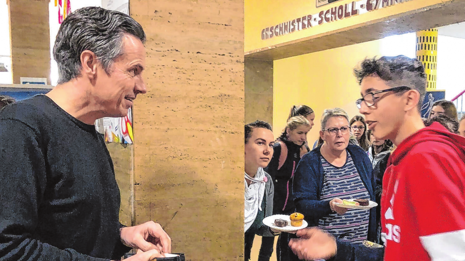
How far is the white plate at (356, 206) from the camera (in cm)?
298.4
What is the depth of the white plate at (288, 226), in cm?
316.5
